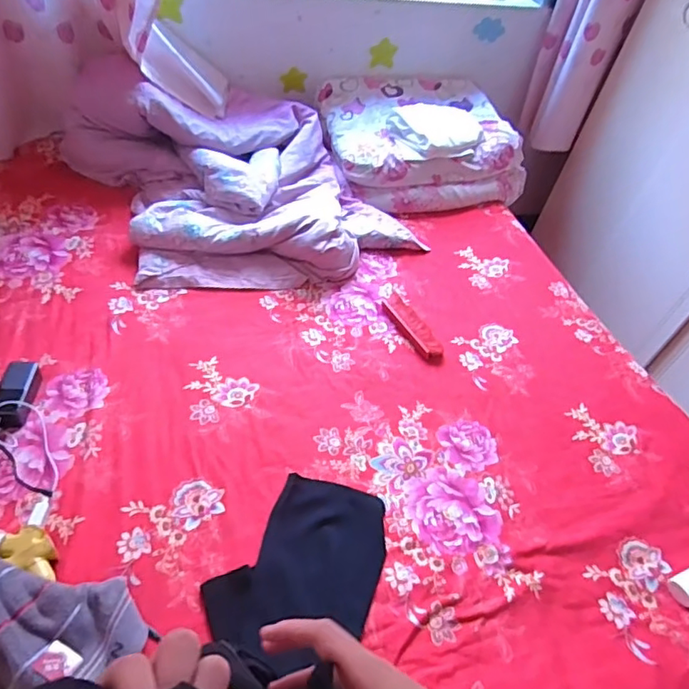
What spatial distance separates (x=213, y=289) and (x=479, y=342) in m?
0.68

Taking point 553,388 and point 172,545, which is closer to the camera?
point 172,545

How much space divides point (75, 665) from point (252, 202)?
1056mm

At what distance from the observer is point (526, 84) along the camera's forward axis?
1884 mm

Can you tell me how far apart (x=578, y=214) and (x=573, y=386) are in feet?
3.33

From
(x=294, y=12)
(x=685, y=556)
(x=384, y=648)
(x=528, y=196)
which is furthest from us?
(x=528, y=196)

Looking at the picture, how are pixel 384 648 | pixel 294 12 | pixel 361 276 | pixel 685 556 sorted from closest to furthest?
pixel 384 648, pixel 685 556, pixel 361 276, pixel 294 12

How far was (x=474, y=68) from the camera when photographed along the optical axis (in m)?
1.82

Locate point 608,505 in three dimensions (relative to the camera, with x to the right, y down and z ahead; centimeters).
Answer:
(52.5, 32.0, 108.5)

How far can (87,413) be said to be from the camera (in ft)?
3.54

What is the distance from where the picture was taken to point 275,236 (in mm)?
1364

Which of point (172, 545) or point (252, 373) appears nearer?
point (172, 545)

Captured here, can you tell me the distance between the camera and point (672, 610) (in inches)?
37.32

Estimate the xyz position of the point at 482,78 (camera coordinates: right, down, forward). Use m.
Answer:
(0.463, -0.891, 1.831)

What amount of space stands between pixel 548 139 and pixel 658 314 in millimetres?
729

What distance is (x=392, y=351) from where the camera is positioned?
1.29 metres

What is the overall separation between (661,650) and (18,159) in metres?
1.88

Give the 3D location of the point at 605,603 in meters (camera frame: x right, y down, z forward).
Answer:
(0.457, 0.454, 0.955)

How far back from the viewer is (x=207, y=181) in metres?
1.44

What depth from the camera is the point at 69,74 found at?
152.0 cm

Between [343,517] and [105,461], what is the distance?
1.483ft

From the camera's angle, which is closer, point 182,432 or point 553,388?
point 182,432

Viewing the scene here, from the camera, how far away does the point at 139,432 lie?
1.07 m
